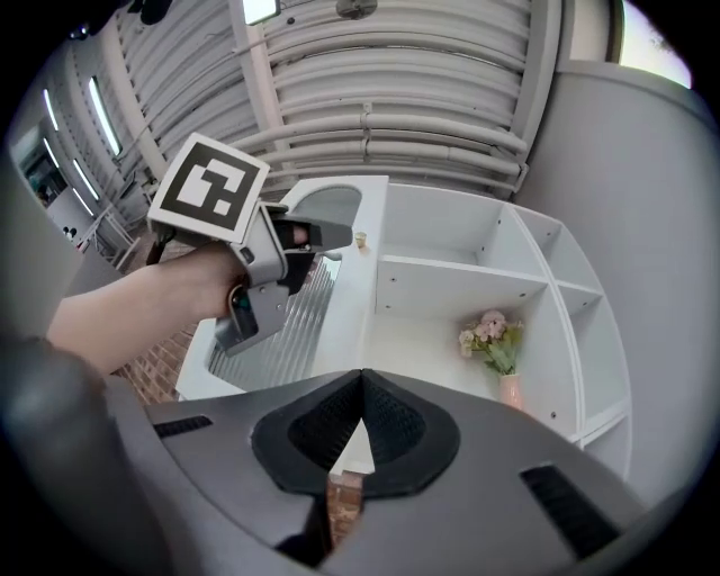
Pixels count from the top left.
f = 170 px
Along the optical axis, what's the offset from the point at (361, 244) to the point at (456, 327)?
161 millimetres
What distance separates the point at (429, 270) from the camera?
313 millimetres
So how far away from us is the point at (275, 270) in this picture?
120 millimetres
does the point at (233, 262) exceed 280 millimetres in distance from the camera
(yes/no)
no
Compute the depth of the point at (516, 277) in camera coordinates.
276 millimetres
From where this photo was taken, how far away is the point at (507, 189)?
864 millimetres
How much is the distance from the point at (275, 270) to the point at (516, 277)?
414 millimetres
